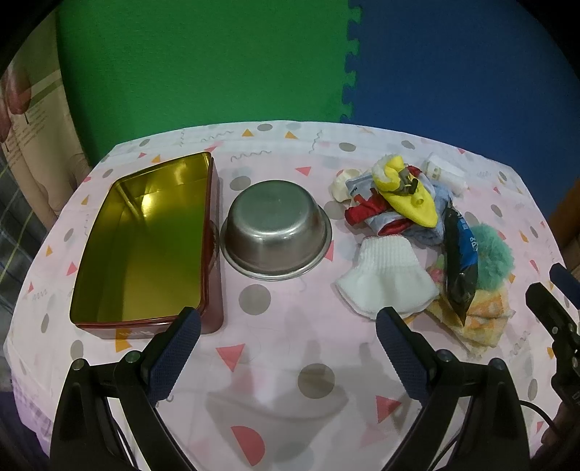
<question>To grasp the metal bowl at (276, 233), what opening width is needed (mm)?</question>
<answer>112</answer>
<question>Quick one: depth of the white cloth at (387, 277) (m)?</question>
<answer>0.195</answer>
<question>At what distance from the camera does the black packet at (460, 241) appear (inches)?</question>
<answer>7.4</answer>
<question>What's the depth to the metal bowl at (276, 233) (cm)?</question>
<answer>20.9</answer>
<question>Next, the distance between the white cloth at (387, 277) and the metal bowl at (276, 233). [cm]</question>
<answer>11.3</answer>
